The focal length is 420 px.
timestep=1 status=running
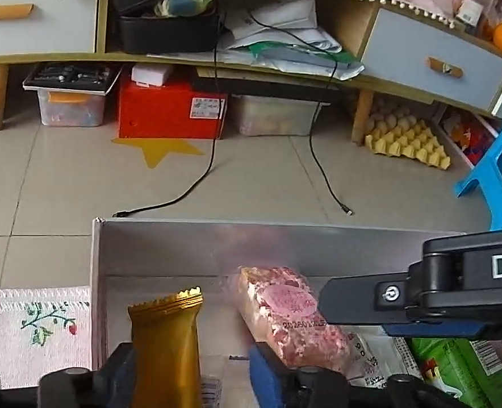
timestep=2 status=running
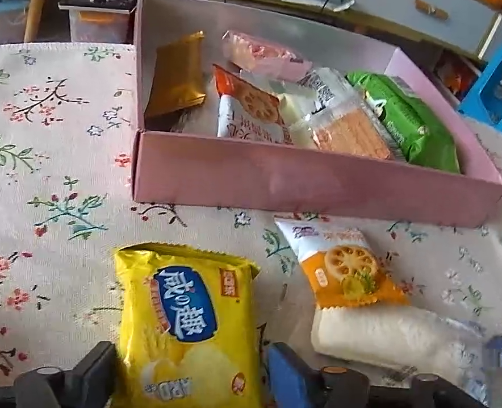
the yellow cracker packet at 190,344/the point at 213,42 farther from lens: the point at 213,42
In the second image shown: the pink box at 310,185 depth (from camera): 9 inches
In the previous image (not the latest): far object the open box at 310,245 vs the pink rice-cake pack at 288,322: the open box
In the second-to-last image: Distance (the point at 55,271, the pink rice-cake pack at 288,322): 20 inches
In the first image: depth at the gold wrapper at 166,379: 7 inches
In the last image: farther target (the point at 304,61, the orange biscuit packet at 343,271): the point at 304,61
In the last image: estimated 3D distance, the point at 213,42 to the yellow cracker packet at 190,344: 11 inches
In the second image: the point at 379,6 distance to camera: 39 inches
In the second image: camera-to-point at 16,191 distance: 8 inches
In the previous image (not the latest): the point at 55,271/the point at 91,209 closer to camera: the point at 55,271
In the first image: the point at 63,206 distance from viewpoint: 27 inches
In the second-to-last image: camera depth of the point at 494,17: 37 inches
